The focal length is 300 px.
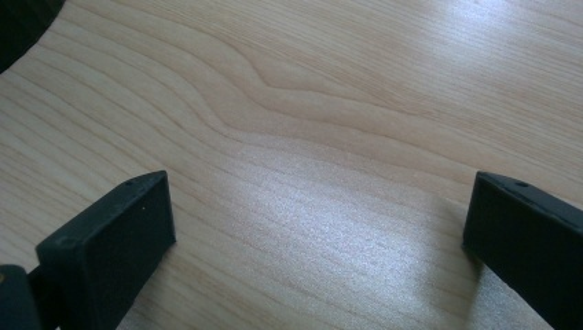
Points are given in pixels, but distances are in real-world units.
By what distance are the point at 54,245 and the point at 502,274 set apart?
0.321ft

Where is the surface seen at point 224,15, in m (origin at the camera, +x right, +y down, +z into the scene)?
(-0.032, -0.073, 0.145)

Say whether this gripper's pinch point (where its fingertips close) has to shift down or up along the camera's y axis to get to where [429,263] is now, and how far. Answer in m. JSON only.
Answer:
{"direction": "down", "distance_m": 0.026}

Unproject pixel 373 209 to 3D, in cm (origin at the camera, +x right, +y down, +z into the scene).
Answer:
(2.9, 1.6, 10.4)

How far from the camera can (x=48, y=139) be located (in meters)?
0.116

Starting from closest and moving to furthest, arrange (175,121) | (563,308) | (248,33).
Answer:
(563,308)
(175,121)
(248,33)

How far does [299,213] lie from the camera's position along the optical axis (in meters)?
0.103

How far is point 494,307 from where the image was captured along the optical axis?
0.301ft

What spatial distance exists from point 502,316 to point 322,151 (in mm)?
77

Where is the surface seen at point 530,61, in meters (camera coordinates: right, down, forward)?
(0.106, -0.046, 0.131)

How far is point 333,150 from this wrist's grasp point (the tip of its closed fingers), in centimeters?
1.4

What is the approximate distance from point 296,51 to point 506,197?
100mm

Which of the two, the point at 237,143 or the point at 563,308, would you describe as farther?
the point at 237,143

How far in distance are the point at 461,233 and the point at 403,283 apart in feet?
0.090

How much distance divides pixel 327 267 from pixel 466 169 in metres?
0.064

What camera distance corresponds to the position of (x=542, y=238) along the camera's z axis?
64 millimetres

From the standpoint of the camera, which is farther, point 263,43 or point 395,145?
point 263,43

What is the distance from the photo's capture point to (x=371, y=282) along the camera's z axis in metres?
0.094

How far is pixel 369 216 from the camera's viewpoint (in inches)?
4.06

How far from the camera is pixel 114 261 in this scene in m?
0.061

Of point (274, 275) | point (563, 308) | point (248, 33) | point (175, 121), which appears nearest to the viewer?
point (563, 308)

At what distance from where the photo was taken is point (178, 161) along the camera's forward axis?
11.2 cm

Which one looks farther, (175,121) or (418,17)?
(418,17)

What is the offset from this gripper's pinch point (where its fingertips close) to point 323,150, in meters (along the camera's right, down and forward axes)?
(0.004, -0.012, 0.001)

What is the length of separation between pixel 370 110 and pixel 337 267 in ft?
0.206

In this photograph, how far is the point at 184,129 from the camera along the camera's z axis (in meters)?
0.117

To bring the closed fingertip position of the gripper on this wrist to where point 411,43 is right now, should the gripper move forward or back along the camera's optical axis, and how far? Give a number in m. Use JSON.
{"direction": "forward", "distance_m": 0.024}
